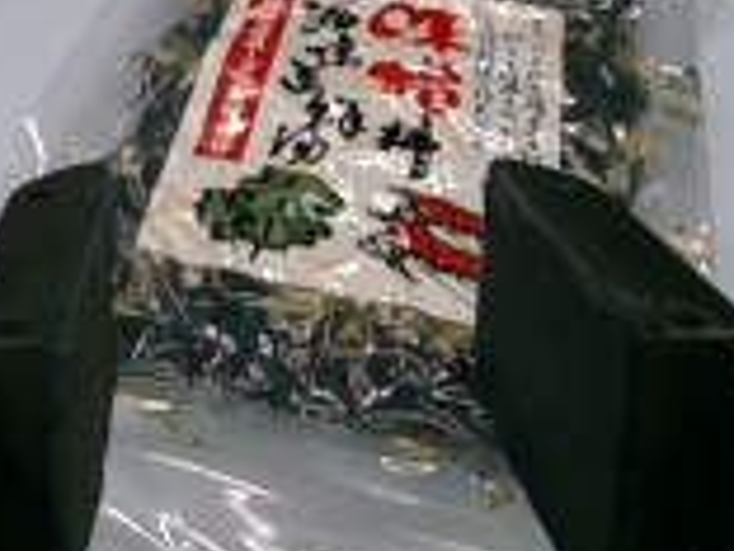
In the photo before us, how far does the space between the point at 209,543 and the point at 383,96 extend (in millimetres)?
130

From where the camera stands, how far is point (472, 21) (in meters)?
0.310

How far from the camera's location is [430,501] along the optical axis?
0.218m

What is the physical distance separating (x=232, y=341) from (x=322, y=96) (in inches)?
3.23

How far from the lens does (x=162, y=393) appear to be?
0.224 meters

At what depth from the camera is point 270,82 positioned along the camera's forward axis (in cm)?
28.2

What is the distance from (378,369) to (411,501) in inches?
1.20

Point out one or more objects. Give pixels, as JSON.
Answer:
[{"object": "clear bag", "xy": [392, 148]}]

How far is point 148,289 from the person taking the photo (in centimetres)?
23.7

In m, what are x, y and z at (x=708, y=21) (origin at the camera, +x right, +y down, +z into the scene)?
(0.108, -0.082, 0.340)

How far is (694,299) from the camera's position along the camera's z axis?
80 millimetres

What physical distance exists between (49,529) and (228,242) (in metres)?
0.175

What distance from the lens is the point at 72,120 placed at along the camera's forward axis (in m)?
0.269

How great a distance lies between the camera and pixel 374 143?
0.272 m

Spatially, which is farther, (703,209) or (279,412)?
(703,209)

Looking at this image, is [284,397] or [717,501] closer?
[717,501]

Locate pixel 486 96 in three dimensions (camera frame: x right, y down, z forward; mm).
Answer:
(32, -50, 287)

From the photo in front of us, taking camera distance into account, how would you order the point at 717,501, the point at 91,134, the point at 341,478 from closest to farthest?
the point at 717,501 → the point at 341,478 → the point at 91,134
